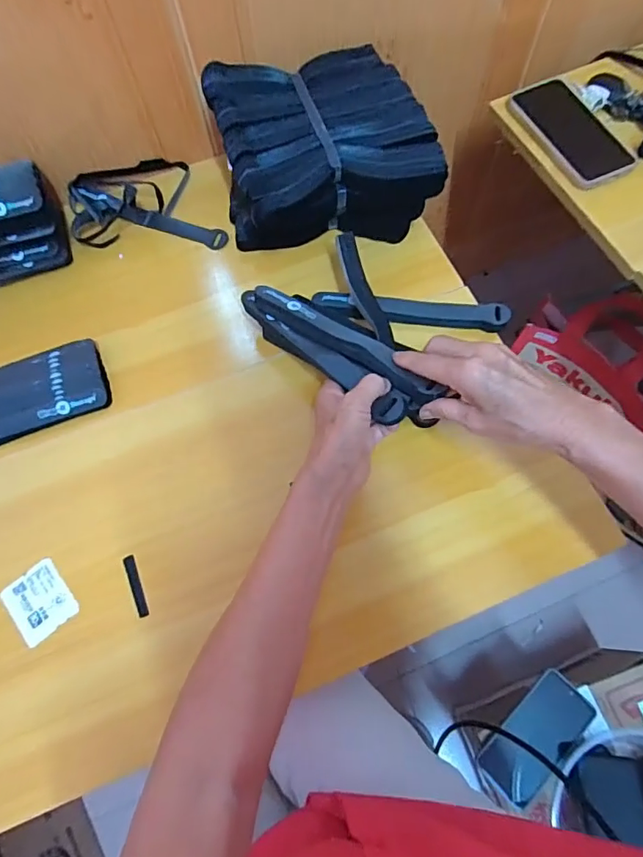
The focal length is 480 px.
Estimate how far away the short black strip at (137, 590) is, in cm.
42.0
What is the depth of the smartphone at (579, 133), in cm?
57.9
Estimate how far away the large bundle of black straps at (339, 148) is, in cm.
51.9
